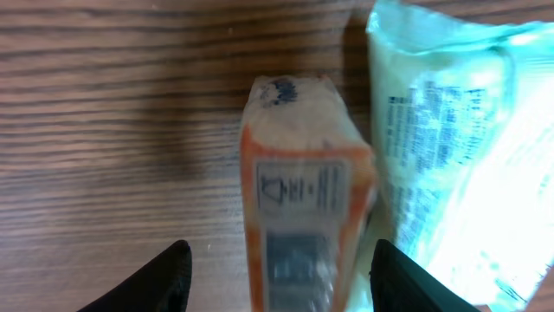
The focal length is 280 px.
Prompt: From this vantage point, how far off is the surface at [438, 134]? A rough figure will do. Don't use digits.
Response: Eight centimetres

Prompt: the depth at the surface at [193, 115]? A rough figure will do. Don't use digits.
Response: Ten centimetres

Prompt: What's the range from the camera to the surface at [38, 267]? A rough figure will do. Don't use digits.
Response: Fourteen centimetres

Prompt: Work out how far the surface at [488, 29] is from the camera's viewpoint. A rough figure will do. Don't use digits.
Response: Eight centimetres

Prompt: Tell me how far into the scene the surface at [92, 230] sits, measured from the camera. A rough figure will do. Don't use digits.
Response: Thirteen centimetres

